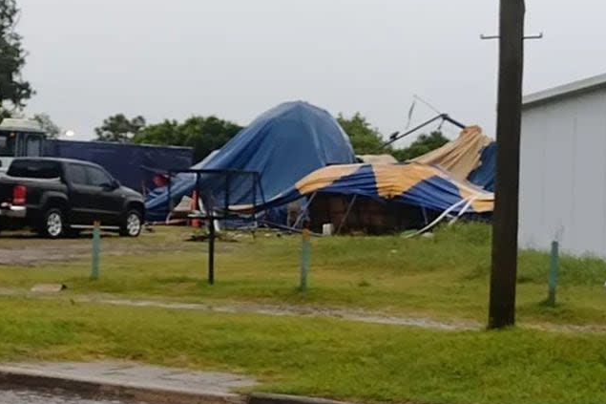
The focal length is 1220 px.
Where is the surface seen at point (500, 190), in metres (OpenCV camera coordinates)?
(1.80, -0.10, 11.17)

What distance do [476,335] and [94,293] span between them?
6.81m

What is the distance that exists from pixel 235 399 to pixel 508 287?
2.97m

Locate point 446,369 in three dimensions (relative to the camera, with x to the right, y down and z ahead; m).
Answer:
(1.15, 1.34, 9.84)

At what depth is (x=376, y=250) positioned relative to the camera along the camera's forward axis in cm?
2304

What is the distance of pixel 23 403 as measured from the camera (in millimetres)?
9387

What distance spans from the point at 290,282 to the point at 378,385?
8.13 meters

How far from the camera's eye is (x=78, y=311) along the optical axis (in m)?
13.2

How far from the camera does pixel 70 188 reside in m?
29.3

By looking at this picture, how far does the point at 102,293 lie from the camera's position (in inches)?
634

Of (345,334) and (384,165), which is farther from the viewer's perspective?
(384,165)

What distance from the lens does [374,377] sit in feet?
32.3

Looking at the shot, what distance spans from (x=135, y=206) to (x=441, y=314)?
731 inches

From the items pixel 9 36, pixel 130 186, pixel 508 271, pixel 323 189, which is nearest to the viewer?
pixel 508 271

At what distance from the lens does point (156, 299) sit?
50.8ft

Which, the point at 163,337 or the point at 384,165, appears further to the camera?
the point at 384,165

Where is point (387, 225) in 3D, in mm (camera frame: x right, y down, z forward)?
(2322, 652, 33448)

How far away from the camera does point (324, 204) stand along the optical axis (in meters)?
34.6

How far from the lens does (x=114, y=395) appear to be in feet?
32.0

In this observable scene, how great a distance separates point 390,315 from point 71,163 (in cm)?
1733

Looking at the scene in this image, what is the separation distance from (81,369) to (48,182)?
18.6 meters

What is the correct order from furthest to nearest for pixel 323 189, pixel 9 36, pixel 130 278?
1. pixel 9 36
2. pixel 323 189
3. pixel 130 278

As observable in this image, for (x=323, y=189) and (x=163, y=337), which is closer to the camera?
(x=163, y=337)
